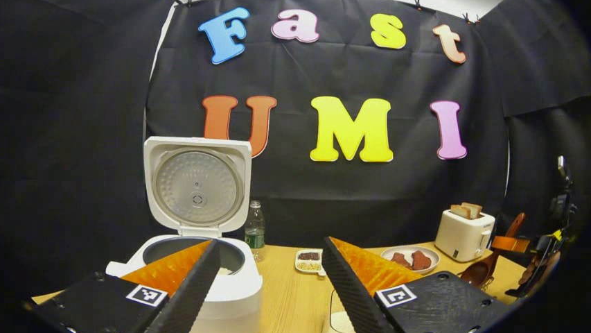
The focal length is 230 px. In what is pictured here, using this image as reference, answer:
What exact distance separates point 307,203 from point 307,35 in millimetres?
820

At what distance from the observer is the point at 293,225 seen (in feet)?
2.784

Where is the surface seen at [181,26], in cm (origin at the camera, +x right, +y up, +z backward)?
(-58.6, 81.6, -81.4)

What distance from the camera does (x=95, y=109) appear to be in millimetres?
555

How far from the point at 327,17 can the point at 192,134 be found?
0.877m

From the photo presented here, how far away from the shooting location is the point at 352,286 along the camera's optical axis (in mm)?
92

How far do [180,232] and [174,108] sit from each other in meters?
0.654

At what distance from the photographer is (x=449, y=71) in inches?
29.23

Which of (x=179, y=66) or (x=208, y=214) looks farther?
(x=179, y=66)

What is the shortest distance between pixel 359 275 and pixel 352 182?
75.9 cm

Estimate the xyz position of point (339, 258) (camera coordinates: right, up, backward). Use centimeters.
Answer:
(2.6, -6.2, -11.9)

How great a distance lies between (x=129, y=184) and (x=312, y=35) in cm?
110.0

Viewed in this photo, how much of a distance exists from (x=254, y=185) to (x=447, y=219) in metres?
0.722

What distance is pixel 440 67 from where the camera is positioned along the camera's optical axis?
752 millimetres

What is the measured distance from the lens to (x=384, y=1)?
774mm

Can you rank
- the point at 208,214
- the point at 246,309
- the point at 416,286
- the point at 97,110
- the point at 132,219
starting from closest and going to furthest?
the point at 416,286, the point at 246,309, the point at 208,214, the point at 97,110, the point at 132,219

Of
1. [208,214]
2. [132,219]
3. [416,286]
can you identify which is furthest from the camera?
[132,219]

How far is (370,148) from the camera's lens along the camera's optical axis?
0.828 metres

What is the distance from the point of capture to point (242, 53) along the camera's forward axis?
845 mm

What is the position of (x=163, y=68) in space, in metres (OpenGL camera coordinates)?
(-0.624, 0.513, -0.810)

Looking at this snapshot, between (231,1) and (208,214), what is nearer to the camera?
(208,214)

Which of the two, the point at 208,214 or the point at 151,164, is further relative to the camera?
the point at 208,214

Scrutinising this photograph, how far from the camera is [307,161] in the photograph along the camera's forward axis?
33.34 inches
